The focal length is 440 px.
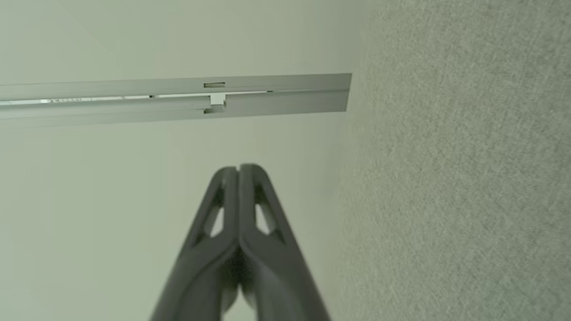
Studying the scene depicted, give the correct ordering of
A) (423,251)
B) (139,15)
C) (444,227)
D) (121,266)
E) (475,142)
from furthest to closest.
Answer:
(121,266), (139,15), (423,251), (444,227), (475,142)

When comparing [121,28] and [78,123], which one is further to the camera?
[78,123]

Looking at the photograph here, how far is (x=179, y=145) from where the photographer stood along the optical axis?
0.765 metres

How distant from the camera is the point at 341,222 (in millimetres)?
440

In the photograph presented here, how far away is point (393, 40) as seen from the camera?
0.308 meters

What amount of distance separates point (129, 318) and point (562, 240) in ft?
3.304

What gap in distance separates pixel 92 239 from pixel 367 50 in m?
0.708

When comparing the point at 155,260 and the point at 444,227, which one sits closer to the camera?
the point at 444,227

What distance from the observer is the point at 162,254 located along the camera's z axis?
0.903 meters

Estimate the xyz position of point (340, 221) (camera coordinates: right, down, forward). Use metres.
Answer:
(0.052, 0.059, 0.447)

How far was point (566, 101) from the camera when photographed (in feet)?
0.551

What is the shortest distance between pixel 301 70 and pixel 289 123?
10.0 cm

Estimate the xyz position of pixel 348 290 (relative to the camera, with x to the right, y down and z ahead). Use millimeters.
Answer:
(56, 118, 422)

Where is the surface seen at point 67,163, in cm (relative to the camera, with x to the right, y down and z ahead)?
(-38.8, 0.6, 74.6)

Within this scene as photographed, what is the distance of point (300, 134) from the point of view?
2.598ft

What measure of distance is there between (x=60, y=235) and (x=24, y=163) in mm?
179

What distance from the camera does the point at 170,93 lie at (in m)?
0.708

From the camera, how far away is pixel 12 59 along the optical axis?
627 mm

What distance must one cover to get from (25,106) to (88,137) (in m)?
0.113

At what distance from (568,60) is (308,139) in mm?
638

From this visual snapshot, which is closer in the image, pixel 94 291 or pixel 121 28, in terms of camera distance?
pixel 121 28

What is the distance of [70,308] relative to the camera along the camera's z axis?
37.55 inches

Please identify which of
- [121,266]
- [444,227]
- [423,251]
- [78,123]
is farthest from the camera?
[121,266]
